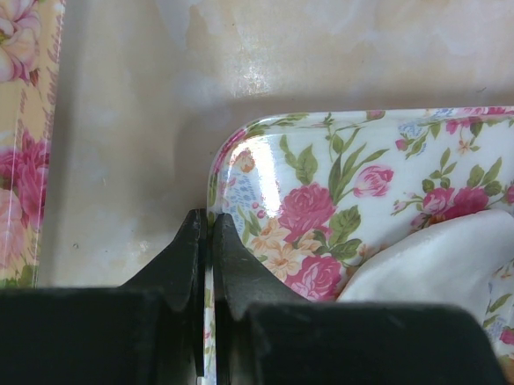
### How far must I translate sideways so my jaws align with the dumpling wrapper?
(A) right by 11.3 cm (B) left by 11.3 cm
A

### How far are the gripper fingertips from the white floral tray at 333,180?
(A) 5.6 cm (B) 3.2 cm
A

